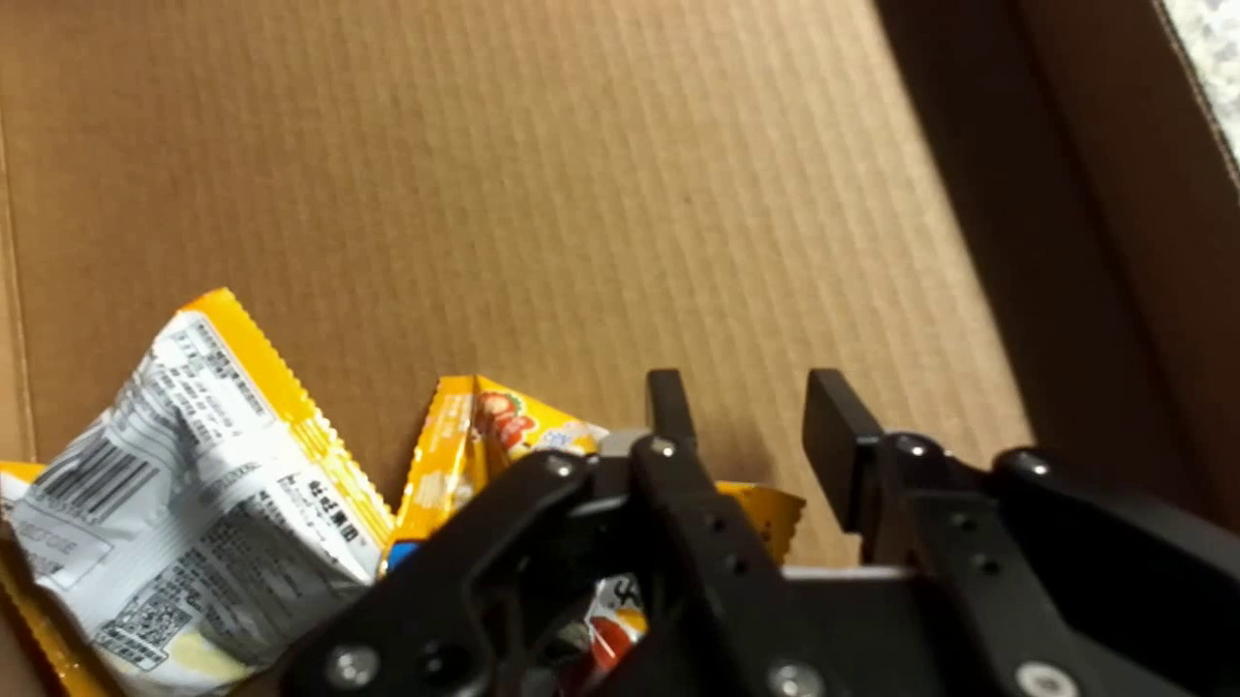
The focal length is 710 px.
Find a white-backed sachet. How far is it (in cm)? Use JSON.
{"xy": [204, 504], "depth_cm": 17.7}
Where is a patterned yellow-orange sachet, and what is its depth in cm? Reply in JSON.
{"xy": [499, 437], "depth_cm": 18.4}
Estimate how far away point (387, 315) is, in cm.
21.3
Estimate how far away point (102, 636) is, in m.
0.18
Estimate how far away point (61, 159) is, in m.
0.24
